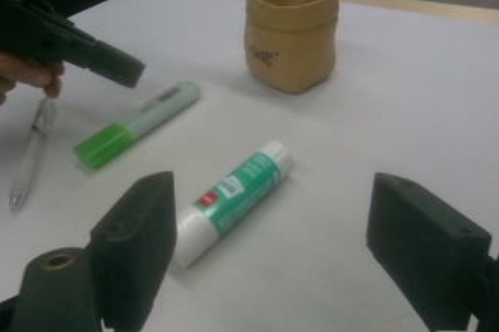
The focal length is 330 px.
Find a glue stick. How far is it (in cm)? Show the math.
Position in the image: (205, 220)
Opposite edges: (214, 185), (241, 216)
Size in pixels = √((241 − 214)² + (216 − 185)²) = 41 px
Actual size ≈ 2.4 cm
Depth = focal length × actual size / size in pixels = 330 × 2.4 / 41 = 19.3 cm
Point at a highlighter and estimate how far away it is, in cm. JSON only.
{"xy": [100, 147], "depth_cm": 25.5}
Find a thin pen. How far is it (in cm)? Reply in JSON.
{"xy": [44, 115], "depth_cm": 30.6}
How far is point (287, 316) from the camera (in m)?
0.164
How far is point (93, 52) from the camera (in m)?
0.254
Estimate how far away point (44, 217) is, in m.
0.228
